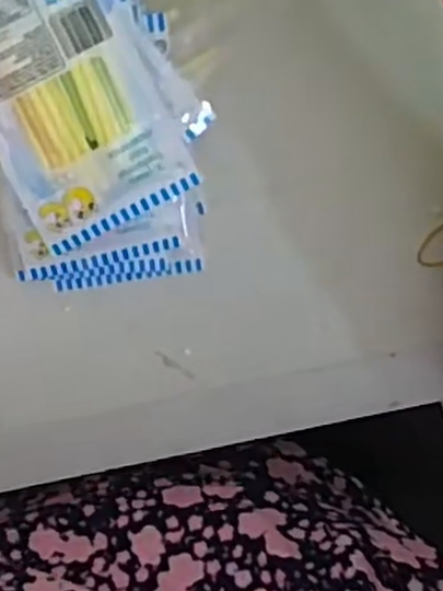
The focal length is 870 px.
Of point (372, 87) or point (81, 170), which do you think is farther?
point (372, 87)

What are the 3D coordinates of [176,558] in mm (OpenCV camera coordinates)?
(-19, 113, 364)

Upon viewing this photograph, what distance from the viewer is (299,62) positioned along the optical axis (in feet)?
1.23

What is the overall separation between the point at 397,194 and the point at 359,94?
0.148ft

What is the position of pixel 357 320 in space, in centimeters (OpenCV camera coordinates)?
(5.9, 1.1, 38.3)

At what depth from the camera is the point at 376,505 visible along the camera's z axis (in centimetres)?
44.1

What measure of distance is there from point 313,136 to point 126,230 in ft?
0.30

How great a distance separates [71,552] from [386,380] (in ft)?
0.52

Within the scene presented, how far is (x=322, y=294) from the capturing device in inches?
15.17

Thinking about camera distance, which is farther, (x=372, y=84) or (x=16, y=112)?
(x=372, y=84)

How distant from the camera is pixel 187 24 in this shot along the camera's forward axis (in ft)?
1.19

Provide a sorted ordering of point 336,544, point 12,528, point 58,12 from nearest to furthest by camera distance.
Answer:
1. point 58,12
2. point 336,544
3. point 12,528

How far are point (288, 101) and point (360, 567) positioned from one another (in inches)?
7.67

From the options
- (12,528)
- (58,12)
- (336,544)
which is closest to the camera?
(58,12)

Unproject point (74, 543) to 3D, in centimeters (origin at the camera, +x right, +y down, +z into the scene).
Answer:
(-6.6, 11.2, 38.2)

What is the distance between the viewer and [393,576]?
0.35m

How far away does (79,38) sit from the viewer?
32.1 cm

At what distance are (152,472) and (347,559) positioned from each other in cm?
11.4

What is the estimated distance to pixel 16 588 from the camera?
13.55 inches

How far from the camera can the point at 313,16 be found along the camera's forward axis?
1.207 feet

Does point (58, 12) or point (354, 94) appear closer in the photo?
point (58, 12)

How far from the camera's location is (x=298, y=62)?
374 millimetres

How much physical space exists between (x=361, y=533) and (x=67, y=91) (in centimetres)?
21.5
